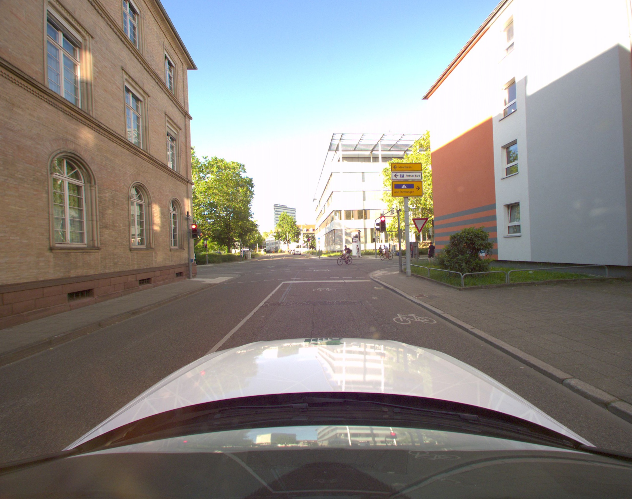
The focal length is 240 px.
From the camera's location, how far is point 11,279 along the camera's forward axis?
5.45 m

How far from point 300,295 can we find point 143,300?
5.35 m

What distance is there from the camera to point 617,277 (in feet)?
24.3

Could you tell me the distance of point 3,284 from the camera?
5297mm

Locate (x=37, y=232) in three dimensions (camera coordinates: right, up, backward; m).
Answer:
(-7.20, 0.40, -6.02)

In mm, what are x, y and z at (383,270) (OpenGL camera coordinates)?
(4086, -1443, -15403)

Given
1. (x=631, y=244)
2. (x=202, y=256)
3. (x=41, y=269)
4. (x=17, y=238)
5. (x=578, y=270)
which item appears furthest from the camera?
(x=202, y=256)

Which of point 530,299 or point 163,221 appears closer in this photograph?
point 530,299

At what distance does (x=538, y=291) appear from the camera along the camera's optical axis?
6.66 metres

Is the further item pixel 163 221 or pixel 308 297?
pixel 163 221

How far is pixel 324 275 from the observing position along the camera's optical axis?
13527 millimetres

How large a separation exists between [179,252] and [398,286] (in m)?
11.9

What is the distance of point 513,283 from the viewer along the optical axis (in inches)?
296

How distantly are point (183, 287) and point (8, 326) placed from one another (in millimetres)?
5523

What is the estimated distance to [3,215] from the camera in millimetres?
5343

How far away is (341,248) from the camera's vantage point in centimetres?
4716

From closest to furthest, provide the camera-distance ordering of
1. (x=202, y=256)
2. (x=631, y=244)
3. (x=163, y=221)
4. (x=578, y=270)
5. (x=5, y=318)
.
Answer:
(x=5, y=318) → (x=631, y=244) → (x=578, y=270) → (x=163, y=221) → (x=202, y=256)

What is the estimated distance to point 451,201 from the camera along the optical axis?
15.2 metres

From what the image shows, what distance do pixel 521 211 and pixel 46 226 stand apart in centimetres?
1671

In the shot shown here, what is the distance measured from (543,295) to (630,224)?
428 cm

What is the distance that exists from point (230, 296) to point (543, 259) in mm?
12476

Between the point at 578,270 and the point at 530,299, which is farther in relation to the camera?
the point at 578,270

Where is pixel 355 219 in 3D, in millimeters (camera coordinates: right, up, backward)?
(7118, 5772, -47690)
